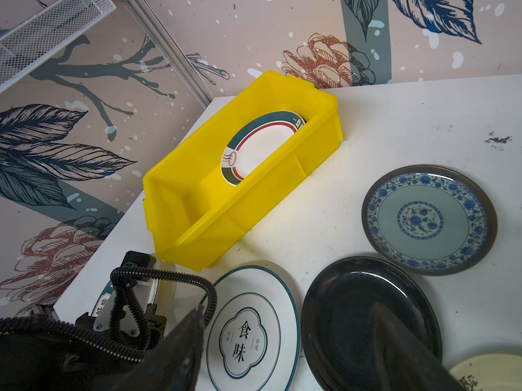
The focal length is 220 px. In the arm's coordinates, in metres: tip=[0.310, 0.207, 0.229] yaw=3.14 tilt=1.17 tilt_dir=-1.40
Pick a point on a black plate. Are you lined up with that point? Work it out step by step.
Black plate: pixel (359, 281)
Where the gripper would land if lowered straight down: (362, 356)
Offset right in the picture ~ 0.011 m
Offset up in the picture ~ 0.074 m
Picture right, in the arm's axes = (cos(yaw), sin(yaw)) = (cos(3.14), sin(3.14)) = (-1.000, 0.002)
Picture up, in the arm's axes = (-sin(yaw), cos(yaw)) = (-0.002, -1.000)
Move = offset right * picture right + offset up * picture up = 0.011 * (-1.000, 0.002) + 0.074 * (-0.002, -1.000) = (-0.011, -0.074) m
New position = tip + move = (0.310, 0.207) + (-0.011, -0.074) = (0.299, 0.133) m
Distance to move = sqrt((-0.011)**2 + (-0.074)**2) = 0.075 m
Lined up (within 0.02 m)? 0.075 >= 0.02, so no
